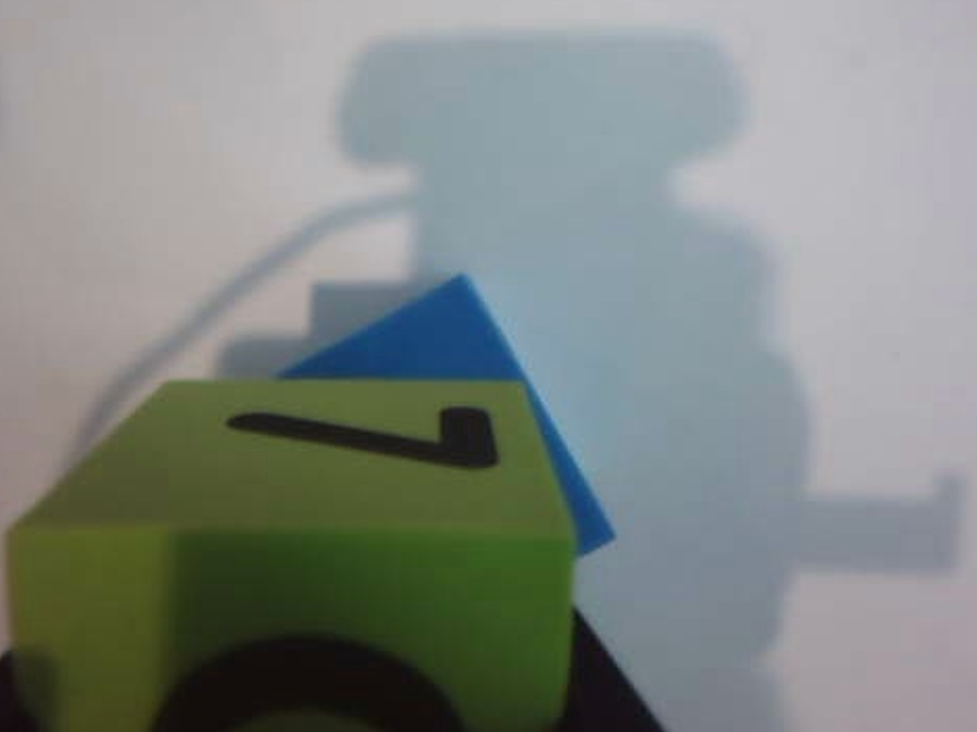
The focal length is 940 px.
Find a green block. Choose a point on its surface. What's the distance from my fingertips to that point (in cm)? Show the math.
Where the fingertips would meet: at (324, 616), depth ~ 9.6 cm
Green block: at (260, 527), depth ~ 7.5 cm
Forward = object depth - fingertip depth = 7.5 - 9.6 = -2.1 cm
Right of the fingertips ~ -0.3 cm
Down from the fingertips ~ -1.5 cm
Distance = sqrt(forward**2 + right**2 + down**2) = sqrt((-2.1)**2 + (-0.3)**2 + (-1.5)**2) = 2.6 cm
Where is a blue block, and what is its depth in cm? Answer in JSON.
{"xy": [445, 335], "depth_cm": 16.7}
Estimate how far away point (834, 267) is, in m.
0.20
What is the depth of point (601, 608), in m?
0.20
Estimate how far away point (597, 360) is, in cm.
20.5
